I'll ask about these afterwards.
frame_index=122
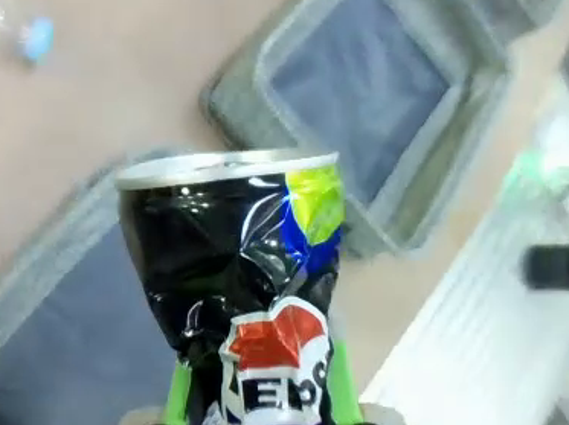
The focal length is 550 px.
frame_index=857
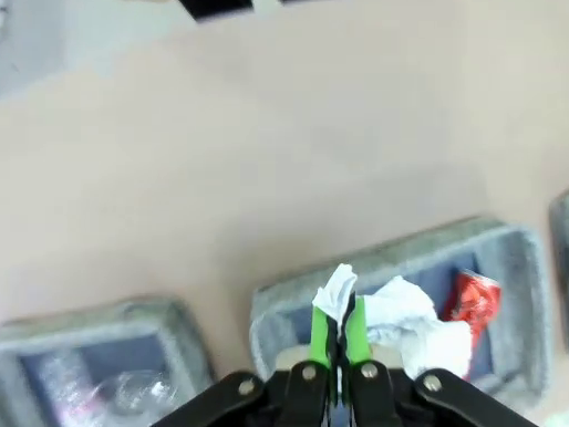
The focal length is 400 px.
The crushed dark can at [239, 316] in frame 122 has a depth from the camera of 4.8 inches.
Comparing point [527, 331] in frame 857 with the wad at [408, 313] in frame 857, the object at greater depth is point [527, 331] in frame 857.
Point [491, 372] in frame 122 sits 32.5 inches from the camera.
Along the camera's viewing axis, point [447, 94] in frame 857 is 15.8 inches out.
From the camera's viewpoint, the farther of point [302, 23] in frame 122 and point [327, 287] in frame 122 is point [302, 23] in frame 122.
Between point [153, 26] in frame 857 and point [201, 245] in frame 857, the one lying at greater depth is point [153, 26] in frame 857.
